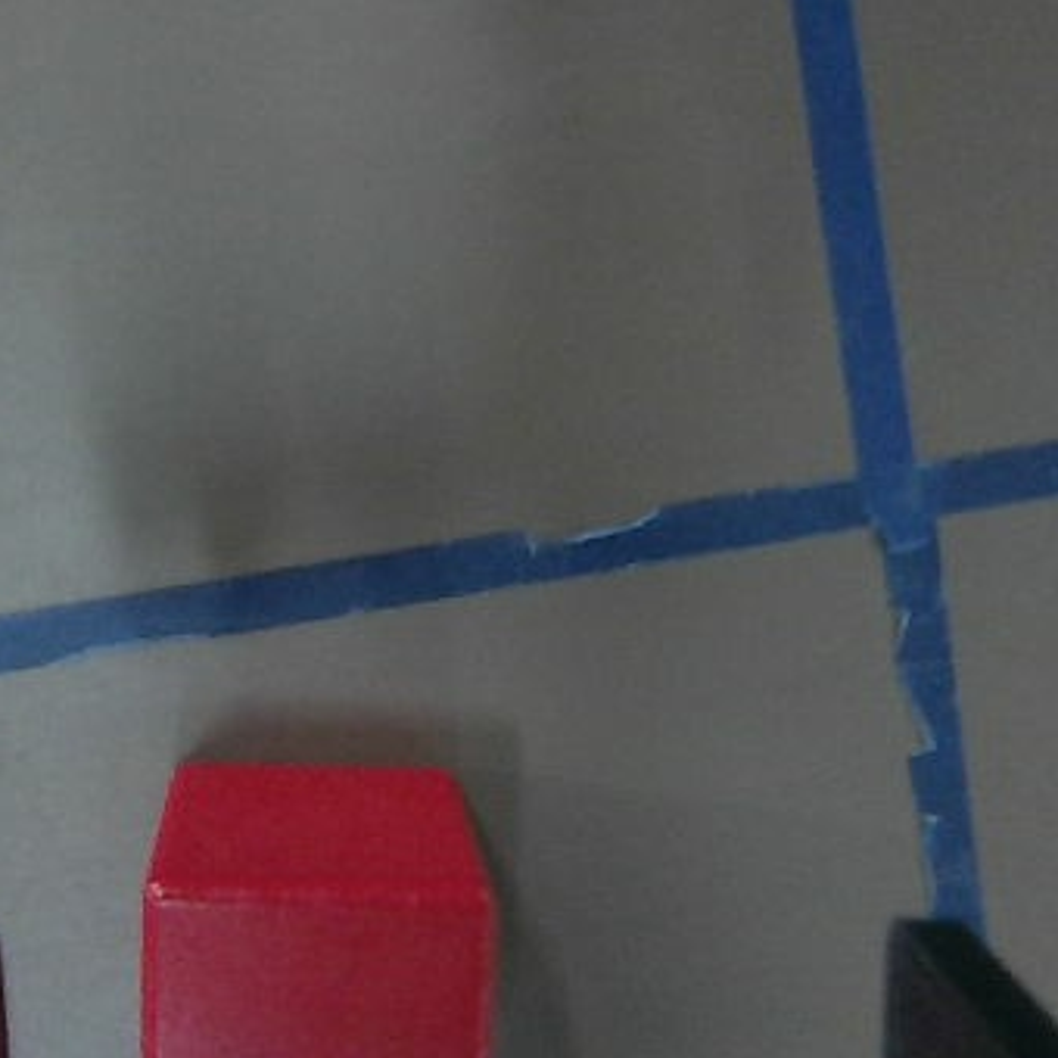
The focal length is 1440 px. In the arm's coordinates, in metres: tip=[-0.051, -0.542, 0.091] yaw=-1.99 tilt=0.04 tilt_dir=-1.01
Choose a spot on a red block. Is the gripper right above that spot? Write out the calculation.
Red block: pixel (318, 913)
Where the gripper would land: (390, 740)
Error right in the picture ≈ -0.013 m
Error up in the picture ≈ -0.010 m
Picture right, in the arm's axes = (cos(yaw), sin(yaw)) = (cos(-1.99), sin(-1.99)) = (-0.407, -0.913)
Picture up, in the arm's axes = (-sin(yaw), cos(yaw)) = (0.913, -0.407)
Move = error right × picture right + error up × picture up = -0.013 × (-0.407, -0.913) + (-0.010) × (0.913, -0.407) = (-0.004, 0.016) m
Target = tip + move = (-0.051, -0.542) + (-0.004, 0.016) = (-0.055, -0.526) m
Distance to move = √((-0.004)² + 0.016²) = 0.016 m
Lined up (within 0.02 m)? 0.016 < 0.02, so yes
